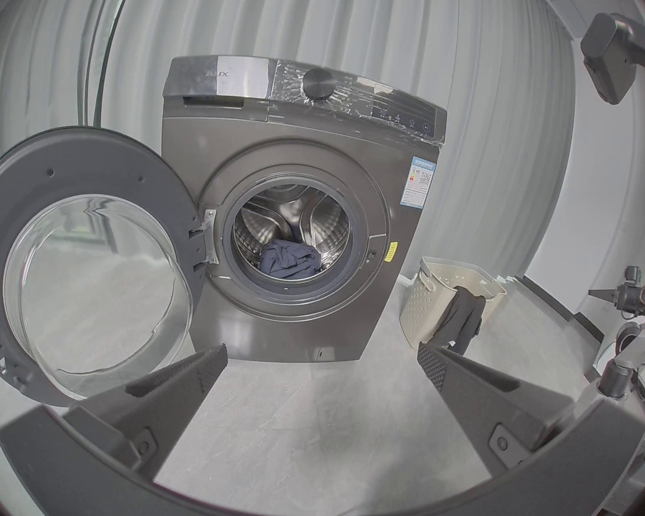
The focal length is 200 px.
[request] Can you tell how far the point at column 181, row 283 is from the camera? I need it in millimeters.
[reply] 278 mm
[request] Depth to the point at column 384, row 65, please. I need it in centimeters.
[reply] 71.3 cm
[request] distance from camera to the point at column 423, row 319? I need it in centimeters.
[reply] 76.5 cm
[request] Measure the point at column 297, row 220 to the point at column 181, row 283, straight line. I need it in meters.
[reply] 0.495 m
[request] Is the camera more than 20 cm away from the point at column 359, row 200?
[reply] yep
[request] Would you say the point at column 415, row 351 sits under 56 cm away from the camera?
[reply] nope
